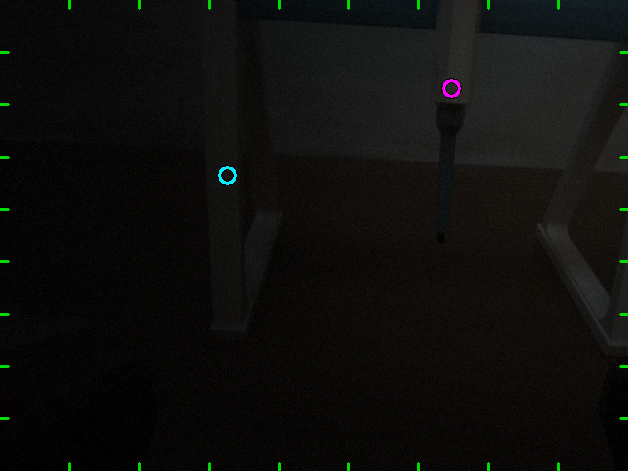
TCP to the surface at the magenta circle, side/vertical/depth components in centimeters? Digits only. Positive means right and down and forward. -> 3.8, -1.2, 20.2
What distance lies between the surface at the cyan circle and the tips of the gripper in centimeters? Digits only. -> 23.0
